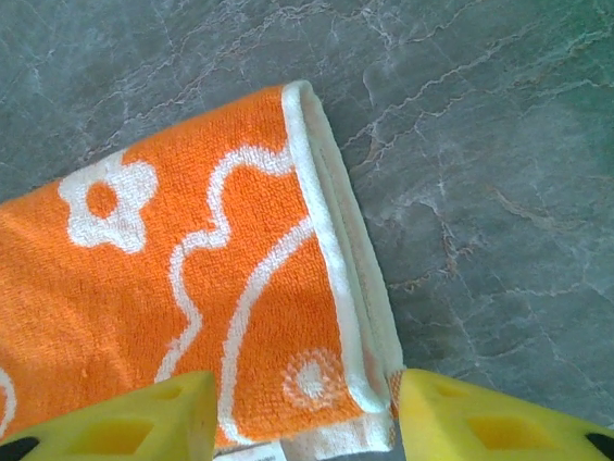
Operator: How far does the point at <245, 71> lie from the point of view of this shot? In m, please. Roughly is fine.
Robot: 0.17 m
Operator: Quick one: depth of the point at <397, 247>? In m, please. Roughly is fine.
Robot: 0.15 m
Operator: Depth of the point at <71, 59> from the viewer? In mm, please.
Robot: 206 mm
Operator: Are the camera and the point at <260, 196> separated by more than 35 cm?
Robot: No
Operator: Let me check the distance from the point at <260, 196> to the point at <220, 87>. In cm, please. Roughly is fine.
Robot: 6 cm
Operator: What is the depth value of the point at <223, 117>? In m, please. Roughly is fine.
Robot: 0.15 m
